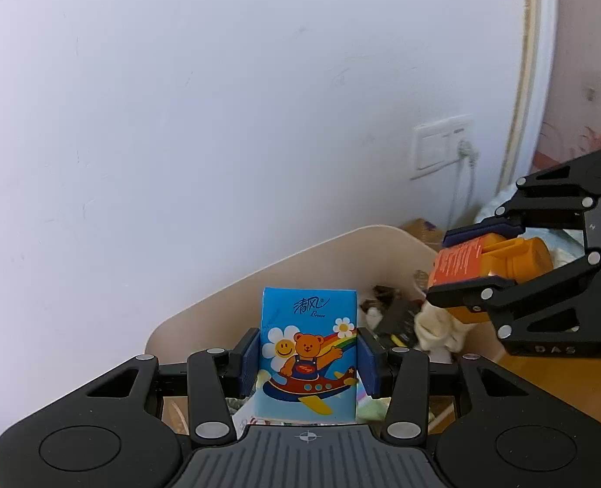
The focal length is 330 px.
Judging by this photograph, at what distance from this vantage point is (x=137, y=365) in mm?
84

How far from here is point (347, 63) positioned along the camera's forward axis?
0.332 m

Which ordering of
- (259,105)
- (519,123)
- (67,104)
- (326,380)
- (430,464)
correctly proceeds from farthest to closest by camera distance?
(519,123) > (259,105) > (67,104) > (326,380) > (430,464)

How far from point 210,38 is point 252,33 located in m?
0.043

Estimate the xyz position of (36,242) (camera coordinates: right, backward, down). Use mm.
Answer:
(-251, -230, -6)

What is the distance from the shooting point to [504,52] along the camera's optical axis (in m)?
0.484

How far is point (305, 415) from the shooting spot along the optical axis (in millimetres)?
117

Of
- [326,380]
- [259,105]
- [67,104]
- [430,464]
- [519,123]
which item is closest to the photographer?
[430,464]

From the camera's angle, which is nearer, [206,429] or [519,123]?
[206,429]

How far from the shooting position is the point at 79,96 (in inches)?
7.83

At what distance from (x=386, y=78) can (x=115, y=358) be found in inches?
20.09

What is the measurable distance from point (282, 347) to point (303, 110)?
0.934ft

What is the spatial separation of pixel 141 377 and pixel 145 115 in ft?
0.801

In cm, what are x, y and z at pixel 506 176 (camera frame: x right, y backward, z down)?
(53.1, -70.6, -18.5)

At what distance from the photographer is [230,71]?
26.9 centimetres

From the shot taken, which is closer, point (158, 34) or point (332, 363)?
point (332, 363)

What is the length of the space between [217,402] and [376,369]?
5.1 cm

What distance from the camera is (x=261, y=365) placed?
0.124 metres

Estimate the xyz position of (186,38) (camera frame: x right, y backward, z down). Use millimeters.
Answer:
(-100, -226, -180)

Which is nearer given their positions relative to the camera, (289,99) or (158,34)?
(158,34)

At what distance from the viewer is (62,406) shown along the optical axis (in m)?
0.057

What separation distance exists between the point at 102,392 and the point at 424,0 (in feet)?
1.678

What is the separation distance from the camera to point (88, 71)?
0.192m
